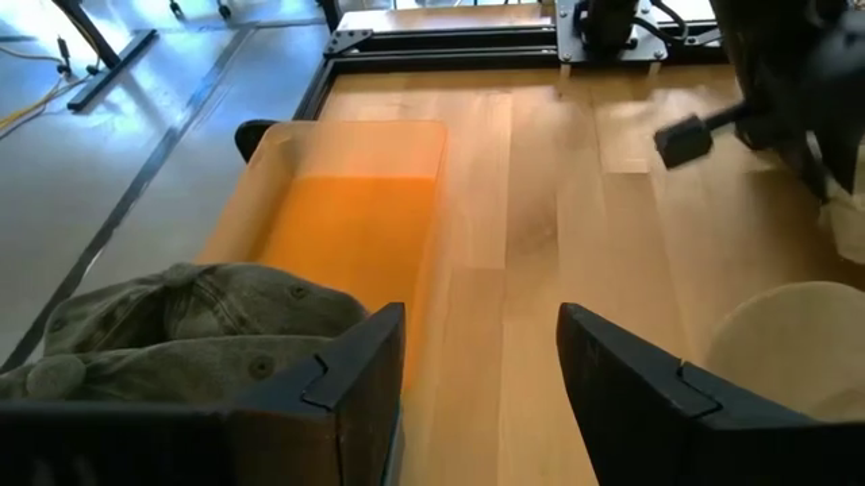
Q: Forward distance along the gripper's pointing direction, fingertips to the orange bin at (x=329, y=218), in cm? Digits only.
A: 33.4
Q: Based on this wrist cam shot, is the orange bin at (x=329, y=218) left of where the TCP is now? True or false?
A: True
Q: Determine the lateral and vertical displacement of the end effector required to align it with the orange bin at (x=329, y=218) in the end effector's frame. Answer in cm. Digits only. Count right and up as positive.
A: -12.1, -7.0
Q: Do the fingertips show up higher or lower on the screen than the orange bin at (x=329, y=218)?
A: Lower
